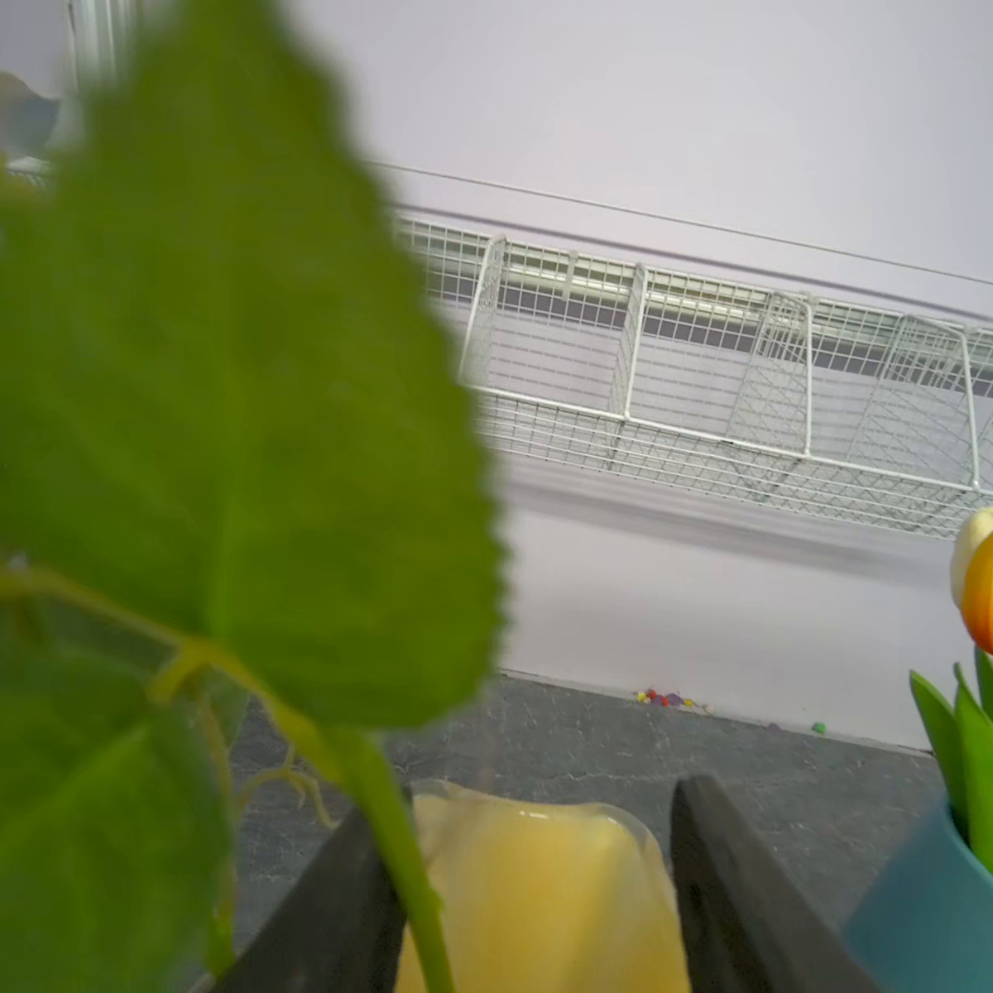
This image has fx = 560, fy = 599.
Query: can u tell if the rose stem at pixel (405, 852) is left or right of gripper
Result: left
